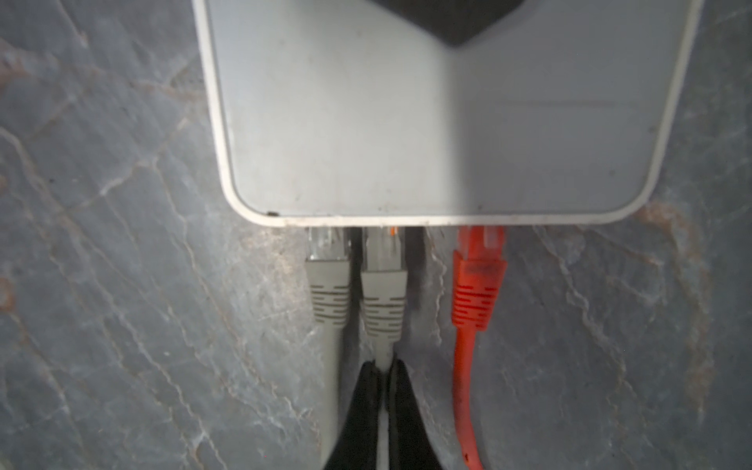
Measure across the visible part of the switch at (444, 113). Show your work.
Real span ≈ 10.8 cm
Edges: (209, 113), (675, 113)
Span in pixels = 675 − 209 = 466 px
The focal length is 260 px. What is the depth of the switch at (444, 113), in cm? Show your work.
Distance = focal length × real span / span in pixels = 260 × 10.8 / 466 = 6.0 cm
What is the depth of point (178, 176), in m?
0.083
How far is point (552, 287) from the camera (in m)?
0.095
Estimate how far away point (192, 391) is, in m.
0.105
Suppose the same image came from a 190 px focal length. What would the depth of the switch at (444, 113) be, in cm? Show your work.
Distance = focal length × real span / span in pixels = 190 × 10.8 / 466 = 4.4 cm
